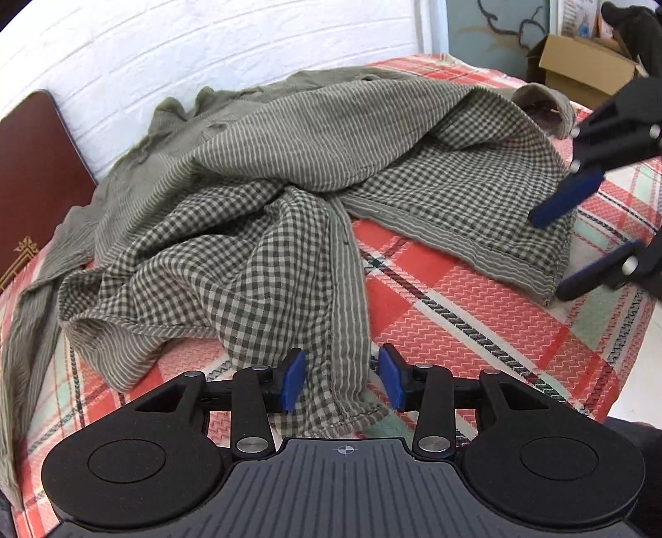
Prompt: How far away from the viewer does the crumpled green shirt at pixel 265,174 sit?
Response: 0.221 metres.

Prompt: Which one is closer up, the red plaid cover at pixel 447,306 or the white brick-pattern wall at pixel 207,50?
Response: The red plaid cover.

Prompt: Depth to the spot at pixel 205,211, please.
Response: 0.208 metres.

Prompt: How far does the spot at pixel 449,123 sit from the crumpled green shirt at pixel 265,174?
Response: 0.164 metres.

